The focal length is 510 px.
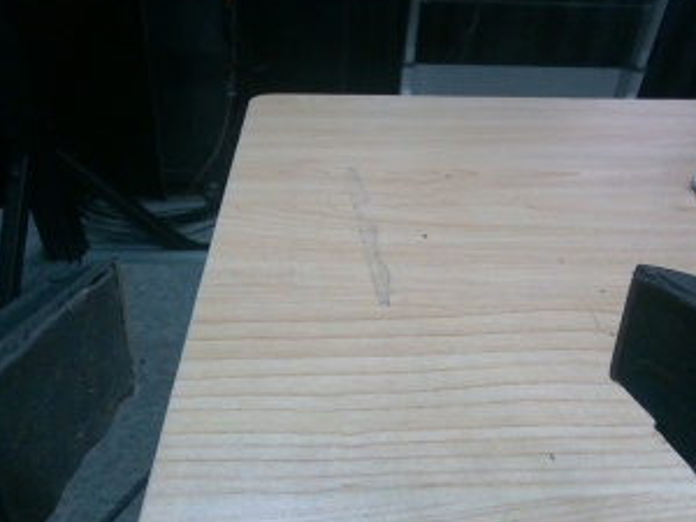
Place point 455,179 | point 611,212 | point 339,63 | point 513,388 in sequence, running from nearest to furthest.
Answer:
point 513,388
point 611,212
point 455,179
point 339,63

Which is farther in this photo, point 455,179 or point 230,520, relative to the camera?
point 455,179

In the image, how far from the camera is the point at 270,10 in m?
1.442

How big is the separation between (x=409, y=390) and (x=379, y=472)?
0.034 meters

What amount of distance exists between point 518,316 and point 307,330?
0.087 metres

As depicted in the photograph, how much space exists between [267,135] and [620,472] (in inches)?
12.68

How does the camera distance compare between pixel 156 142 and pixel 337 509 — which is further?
pixel 156 142

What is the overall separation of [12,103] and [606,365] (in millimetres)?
1233

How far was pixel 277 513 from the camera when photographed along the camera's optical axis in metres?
0.132

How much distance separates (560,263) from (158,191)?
150.3 cm

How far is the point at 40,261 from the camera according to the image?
1.303 metres

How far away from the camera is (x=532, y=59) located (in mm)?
1723

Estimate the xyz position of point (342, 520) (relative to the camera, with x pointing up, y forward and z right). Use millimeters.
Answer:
(-69, 132, -2)

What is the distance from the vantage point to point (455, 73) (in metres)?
1.729

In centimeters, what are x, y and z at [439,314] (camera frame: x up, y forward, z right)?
(-2.2, 21.0, 3.8)

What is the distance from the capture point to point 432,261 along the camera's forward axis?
245mm

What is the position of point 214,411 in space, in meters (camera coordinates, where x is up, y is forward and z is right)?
(-0.049, 0.160, -0.043)

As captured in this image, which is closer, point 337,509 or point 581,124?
point 337,509

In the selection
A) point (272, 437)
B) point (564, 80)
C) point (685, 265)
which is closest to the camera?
point (272, 437)

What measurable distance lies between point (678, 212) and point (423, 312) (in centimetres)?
19.6

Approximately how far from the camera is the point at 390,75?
5.316ft

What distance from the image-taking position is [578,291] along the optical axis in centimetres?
23.0

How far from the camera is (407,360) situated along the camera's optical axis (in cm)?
18.5
